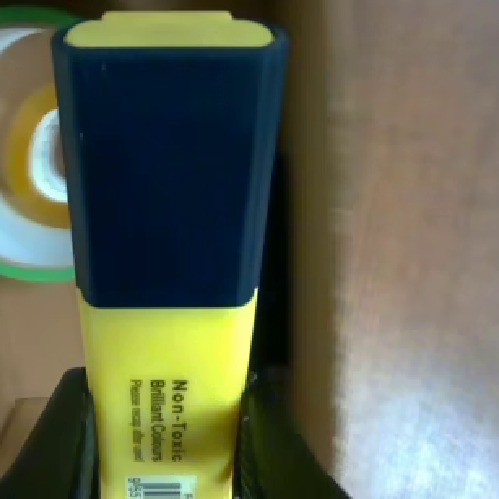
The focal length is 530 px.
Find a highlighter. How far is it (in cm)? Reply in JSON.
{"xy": [168, 75], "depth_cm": 5.9}
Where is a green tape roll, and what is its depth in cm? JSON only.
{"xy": [17, 247], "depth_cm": 19.5}
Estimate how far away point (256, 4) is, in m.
0.20
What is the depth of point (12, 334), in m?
0.25
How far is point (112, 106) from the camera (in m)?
0.06
